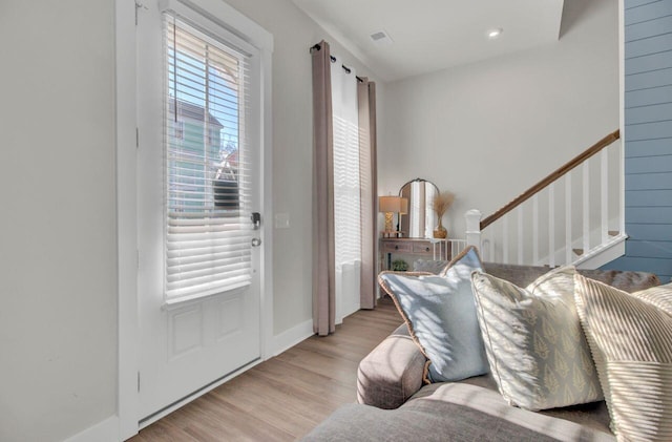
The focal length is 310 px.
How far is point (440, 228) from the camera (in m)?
4.02
